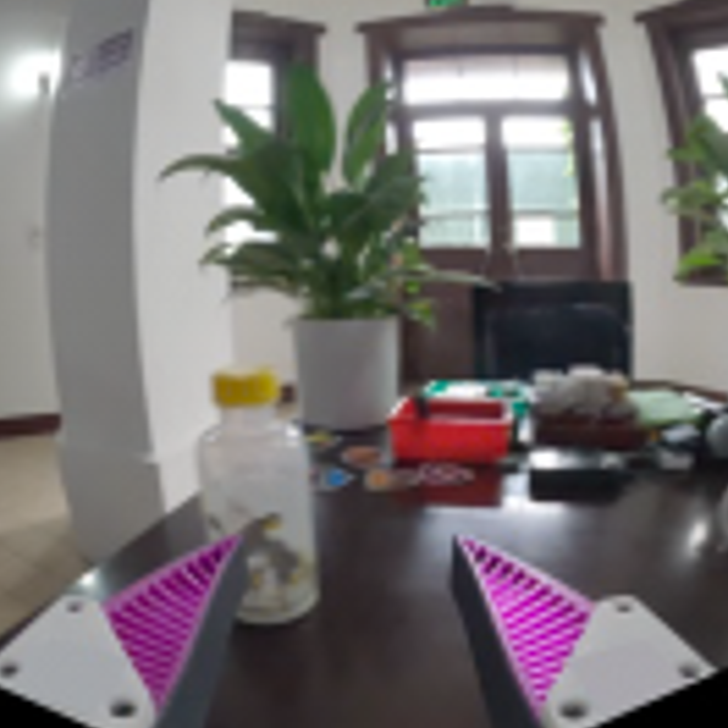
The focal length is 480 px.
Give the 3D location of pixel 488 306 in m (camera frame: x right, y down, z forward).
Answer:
(0.312, -0.144, 1.180)

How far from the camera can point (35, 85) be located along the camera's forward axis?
7.884ft

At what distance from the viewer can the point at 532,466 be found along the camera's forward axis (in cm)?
47.0

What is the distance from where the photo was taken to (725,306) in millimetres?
2762

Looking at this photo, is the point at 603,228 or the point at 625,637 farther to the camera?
the point at 603,228

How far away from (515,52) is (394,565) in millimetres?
4213

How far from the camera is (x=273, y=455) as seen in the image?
0.240 metres

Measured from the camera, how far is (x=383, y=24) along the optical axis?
3.241 metres

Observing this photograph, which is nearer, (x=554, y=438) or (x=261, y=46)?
(x=554, y=438)

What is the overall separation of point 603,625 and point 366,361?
556 mm

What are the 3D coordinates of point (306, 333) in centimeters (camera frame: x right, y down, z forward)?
(-7.7, -4.1, 64.5)

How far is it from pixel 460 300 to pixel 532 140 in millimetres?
1456

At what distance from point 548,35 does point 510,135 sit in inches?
39.90

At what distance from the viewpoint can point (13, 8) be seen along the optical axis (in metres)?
2.036

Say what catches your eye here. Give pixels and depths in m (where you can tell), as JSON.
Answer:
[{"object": "red tray", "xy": [443, 438], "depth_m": 0.524}, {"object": "window", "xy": [493, 135]}, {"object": "dark table", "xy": [361, 686]}, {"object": "clear bottle", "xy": [256, 499]}]

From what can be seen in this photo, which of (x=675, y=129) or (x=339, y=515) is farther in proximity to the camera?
(x=675, y=129)

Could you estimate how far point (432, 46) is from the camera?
343.7cm

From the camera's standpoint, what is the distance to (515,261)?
143.66 inches
